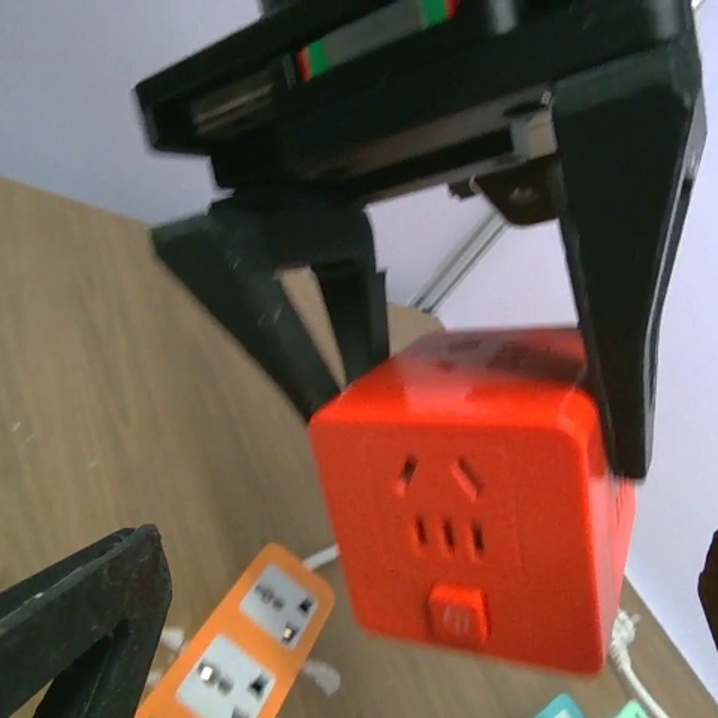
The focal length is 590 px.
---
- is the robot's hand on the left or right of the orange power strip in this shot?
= right
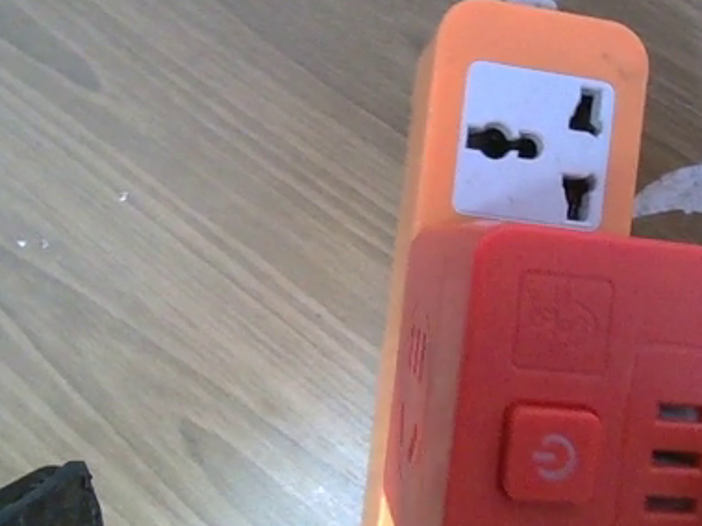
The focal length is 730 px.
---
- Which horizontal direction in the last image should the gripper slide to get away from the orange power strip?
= left
